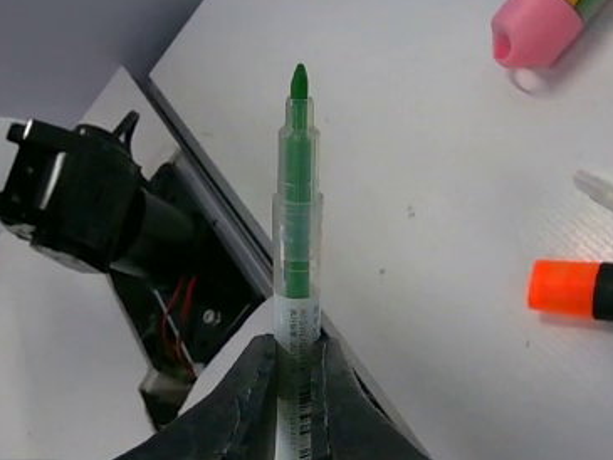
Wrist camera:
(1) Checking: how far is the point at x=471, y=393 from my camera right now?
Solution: 0.330 m
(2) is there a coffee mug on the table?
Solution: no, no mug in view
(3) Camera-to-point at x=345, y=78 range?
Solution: 0.487 m
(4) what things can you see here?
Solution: a green marker, dark gripper jaws, a pale tabletop, an orange and black object, a pink object, a clear piece at the right edge, and a black device with red wires
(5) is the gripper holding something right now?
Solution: yes, it's got a green marker between its jaws.
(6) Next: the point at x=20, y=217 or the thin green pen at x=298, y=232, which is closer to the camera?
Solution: The thin green pen at x=298, y=232
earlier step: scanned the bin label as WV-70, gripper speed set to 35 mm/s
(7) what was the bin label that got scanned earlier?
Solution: WV-70
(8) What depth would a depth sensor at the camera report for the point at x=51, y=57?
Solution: 0.689 m
